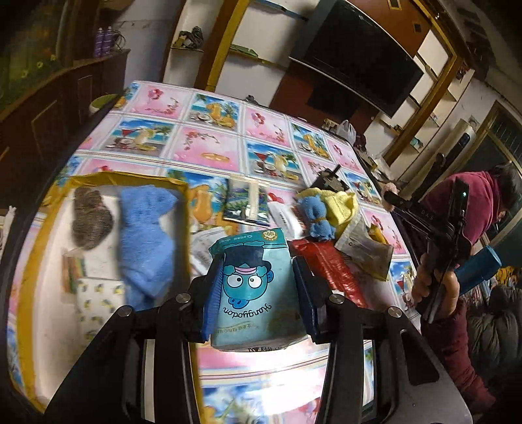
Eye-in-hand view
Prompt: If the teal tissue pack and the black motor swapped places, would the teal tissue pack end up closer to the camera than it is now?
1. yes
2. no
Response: 2

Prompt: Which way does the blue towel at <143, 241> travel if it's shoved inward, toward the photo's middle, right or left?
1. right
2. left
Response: 1

